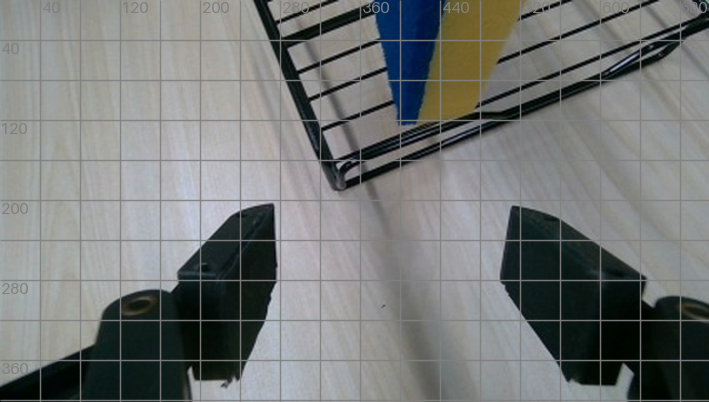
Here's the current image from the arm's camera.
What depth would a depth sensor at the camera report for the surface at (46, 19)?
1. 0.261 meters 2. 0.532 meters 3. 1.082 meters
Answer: 1.
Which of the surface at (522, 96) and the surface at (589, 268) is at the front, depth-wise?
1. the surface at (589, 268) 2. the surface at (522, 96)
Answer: 1.
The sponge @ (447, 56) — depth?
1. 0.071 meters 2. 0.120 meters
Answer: 2.
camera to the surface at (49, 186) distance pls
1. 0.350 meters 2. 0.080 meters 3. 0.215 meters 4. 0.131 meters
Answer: 3.
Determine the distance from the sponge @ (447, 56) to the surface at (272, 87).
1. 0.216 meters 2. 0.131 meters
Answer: 2.
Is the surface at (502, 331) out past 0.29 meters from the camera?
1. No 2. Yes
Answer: 1.
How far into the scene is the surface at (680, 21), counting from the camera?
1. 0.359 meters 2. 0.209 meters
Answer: 2.
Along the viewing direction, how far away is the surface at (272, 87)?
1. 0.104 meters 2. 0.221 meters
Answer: 2.
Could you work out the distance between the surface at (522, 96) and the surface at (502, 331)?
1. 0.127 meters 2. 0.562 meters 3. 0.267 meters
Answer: 1.
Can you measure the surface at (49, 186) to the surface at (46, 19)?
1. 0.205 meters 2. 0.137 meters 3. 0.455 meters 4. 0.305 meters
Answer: 2.
